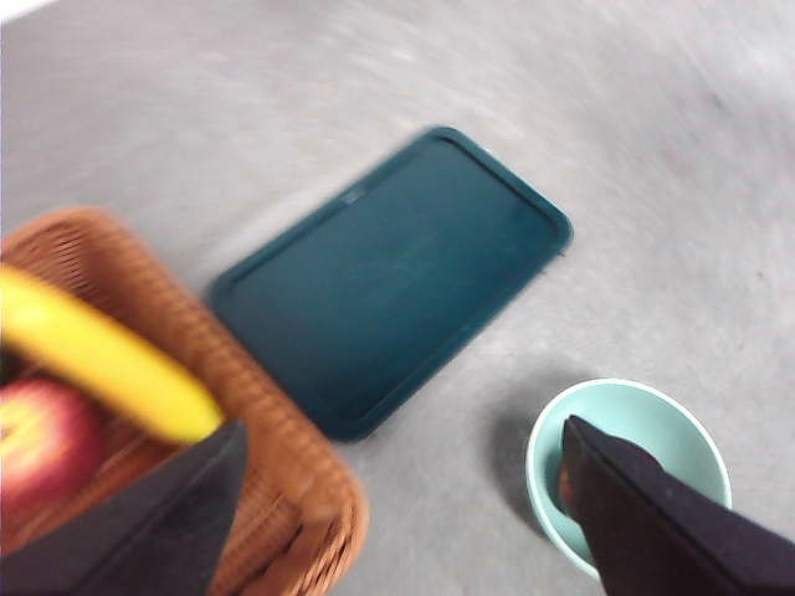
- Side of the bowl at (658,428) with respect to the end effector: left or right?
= right
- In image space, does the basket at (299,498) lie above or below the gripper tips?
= below
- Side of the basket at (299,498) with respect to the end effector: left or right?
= left
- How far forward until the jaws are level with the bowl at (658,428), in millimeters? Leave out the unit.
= 211
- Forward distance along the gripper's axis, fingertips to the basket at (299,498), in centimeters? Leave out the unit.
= 17.0
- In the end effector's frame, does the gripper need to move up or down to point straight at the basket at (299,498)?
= down
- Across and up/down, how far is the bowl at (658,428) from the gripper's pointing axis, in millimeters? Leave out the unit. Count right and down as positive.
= 163, 138
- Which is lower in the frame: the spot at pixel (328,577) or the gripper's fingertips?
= the spot at pixel (328,577)
